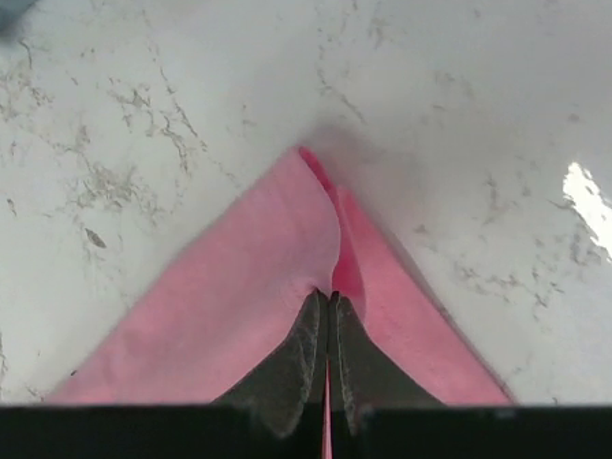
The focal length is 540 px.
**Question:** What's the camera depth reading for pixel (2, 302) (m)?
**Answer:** 0.304

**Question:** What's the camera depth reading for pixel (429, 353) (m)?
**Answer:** 0.212

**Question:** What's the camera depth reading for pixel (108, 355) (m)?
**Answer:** 0.280

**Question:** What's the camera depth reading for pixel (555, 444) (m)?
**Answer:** 0.032

